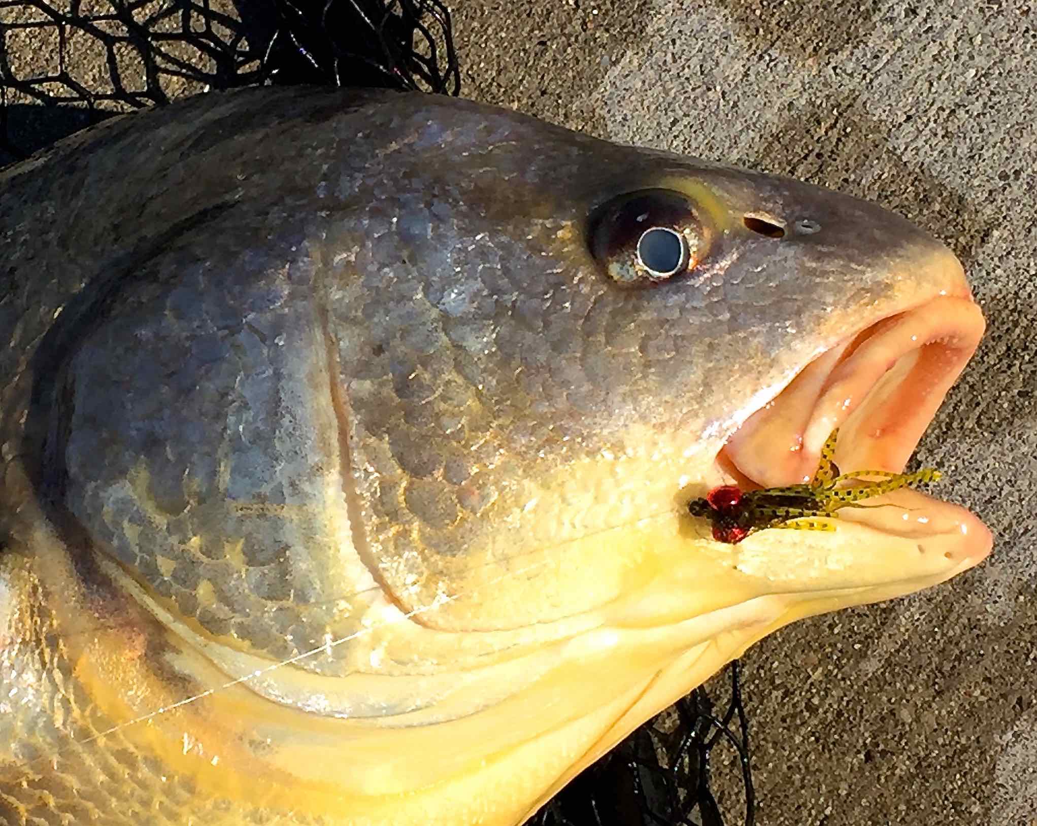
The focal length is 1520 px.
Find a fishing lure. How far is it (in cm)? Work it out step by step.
Pixel: (800, 498)
Edge pixels: (692, 515), (938, 472)
Apparent span = √((938 − 692)² + (515 − 472)²) = 250 px
True span ≈ 4.1 cm
Depth = focal length × true span / apparent span = 1520 × 4.1 / 250 = 24.9 cm
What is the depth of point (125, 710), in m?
0.266
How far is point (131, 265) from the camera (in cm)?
27.4
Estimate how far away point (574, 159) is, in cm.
27.1
